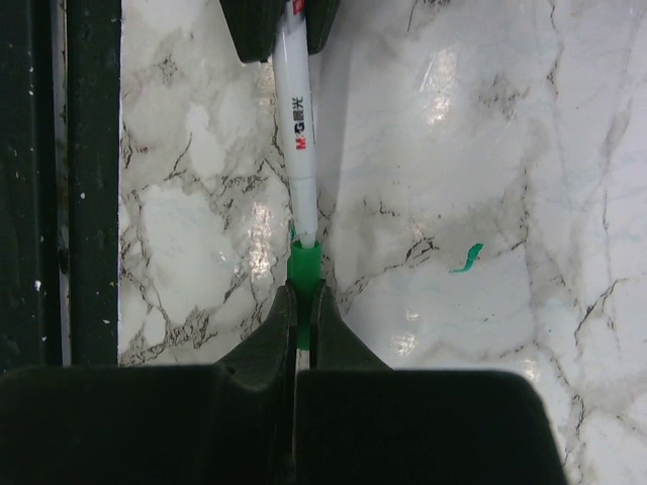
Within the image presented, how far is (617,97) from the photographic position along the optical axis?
13.5 centimetres

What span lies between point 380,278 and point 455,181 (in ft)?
0.152

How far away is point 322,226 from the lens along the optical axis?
0.155 meters

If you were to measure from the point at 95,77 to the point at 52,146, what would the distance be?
0.035m

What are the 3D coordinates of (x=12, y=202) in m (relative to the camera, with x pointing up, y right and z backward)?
(0.018, -0.134, -0.168)

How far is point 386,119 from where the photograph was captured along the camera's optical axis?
0.473ft

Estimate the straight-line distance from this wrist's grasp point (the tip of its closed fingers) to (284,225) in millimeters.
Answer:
30

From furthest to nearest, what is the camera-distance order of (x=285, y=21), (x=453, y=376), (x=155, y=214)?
(x=155, y=214)
(x=285, y=21)
(x=453, y=376)

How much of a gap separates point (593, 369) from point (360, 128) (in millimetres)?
131

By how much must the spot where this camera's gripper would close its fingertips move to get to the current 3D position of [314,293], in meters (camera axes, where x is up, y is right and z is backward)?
(0.003, 0.002, 0.012)

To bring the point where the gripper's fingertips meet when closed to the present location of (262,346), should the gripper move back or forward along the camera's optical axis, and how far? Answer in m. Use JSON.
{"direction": "back", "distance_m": 0.058}

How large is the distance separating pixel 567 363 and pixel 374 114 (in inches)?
4.85

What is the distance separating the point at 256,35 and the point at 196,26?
0.194 feet

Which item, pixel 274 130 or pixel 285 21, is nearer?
pixel 285 21

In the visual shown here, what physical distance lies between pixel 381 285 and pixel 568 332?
0.075 m

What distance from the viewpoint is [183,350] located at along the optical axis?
17.2 cm

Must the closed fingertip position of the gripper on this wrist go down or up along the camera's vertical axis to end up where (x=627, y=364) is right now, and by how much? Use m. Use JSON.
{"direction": "down", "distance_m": 0.027}

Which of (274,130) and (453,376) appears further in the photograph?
(274,130)

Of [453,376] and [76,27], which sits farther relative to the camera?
[76,27]

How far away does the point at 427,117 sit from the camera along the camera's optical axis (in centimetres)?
14.3

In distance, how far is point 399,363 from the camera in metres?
0.163

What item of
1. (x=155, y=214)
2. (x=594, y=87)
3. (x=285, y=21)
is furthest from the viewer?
(x=155, y=214)

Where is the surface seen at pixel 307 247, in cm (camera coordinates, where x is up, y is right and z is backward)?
(-0.1, -0.6, -13.6)

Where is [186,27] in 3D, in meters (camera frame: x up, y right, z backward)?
(0.080, -0.052, -0.145)

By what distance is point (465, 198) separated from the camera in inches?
5.79

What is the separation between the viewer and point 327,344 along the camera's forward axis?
0.092m

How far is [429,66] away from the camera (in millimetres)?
139
